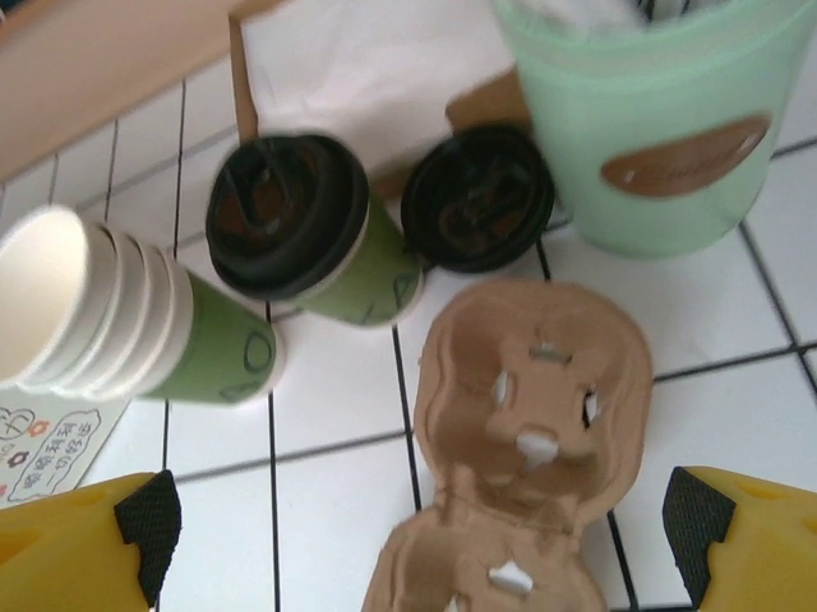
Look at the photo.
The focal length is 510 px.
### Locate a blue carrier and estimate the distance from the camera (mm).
not visible

### how much left or right till im lined up with the carrier near x=530, y=408
Use mm.
right by 61

